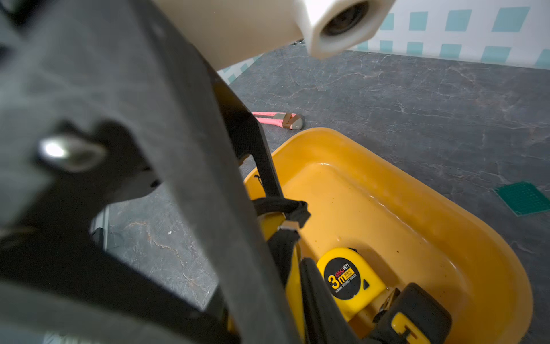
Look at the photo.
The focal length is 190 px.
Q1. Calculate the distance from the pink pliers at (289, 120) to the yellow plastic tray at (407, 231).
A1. around 0.260 meters

